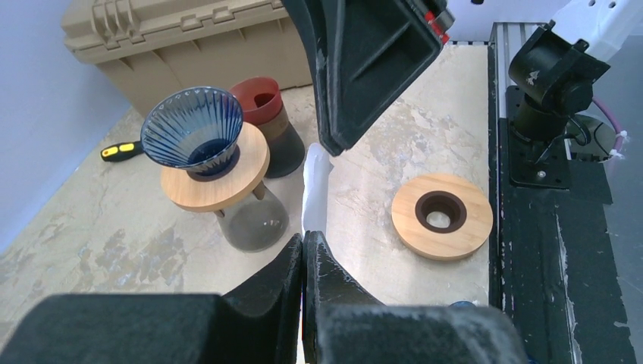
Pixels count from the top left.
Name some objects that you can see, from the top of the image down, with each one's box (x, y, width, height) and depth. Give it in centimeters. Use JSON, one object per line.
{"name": "beige plastic toolbox", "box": [61, 0, 251, 115], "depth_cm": 49.8}
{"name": "blue glass coffee dripper", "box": [141, 86, 102, 90], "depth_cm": 34.0}
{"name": "yellow and black screwdriver", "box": [101, 141, 42, 21], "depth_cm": 56.8}
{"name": "glass jar", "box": [215, 182, 74, 70], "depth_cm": 41.5}

